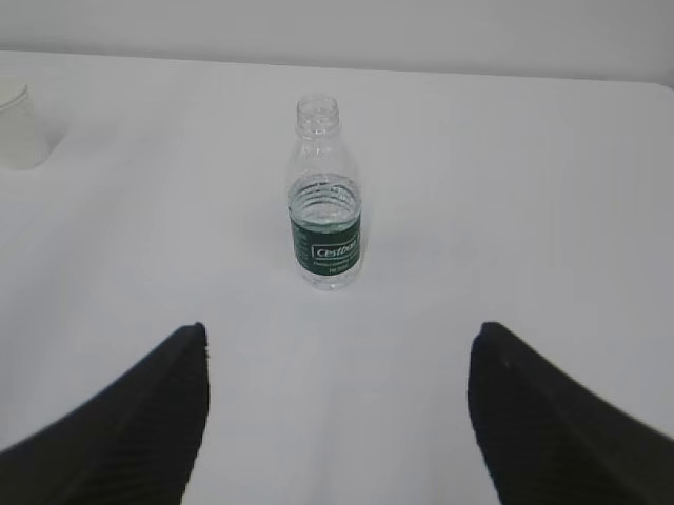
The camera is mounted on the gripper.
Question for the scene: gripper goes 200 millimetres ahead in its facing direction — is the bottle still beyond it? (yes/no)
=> Yes.
